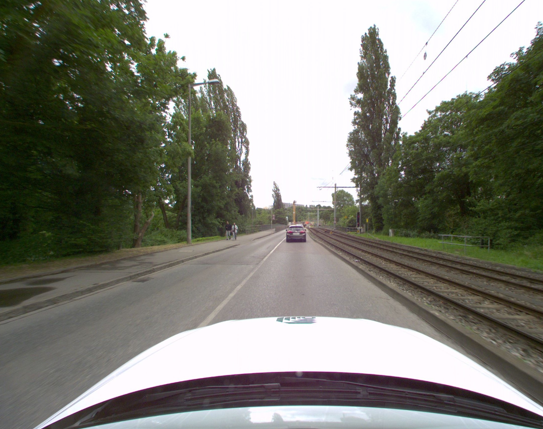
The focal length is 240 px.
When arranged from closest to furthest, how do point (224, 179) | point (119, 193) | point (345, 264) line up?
point (345, 264), point (119, 193), point (224, 179)

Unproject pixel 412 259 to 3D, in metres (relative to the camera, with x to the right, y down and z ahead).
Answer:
(7.57, 2.38, 12.16)

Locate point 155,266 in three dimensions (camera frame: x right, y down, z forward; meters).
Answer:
(-4.08, 1.84, 8.94)

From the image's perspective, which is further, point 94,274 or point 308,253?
point 308,253

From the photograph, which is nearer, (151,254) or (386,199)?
(151,254)

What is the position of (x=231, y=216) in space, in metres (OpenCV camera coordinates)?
(-5.60, 0.40, 35.88)

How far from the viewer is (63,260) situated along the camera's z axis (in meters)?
9.75

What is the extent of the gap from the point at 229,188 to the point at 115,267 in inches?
1153

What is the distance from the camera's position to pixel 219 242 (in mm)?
20179

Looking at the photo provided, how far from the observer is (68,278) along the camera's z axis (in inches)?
276

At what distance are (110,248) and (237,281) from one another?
27.4ft

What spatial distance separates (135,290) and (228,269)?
3083 mm

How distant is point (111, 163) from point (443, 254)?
17115mm

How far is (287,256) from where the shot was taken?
11533 mm

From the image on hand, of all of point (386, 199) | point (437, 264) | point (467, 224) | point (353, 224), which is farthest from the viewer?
point (353, 224)

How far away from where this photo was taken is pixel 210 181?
26.3 meters

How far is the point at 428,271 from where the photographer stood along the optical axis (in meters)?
9.19

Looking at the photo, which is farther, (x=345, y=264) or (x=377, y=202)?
(x=377, y=202)

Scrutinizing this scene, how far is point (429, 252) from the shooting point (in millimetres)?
14860

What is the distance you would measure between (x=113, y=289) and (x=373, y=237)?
2695 cm

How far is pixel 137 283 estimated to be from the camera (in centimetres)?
689

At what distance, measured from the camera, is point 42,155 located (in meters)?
8.01

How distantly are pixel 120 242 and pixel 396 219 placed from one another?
2944cm
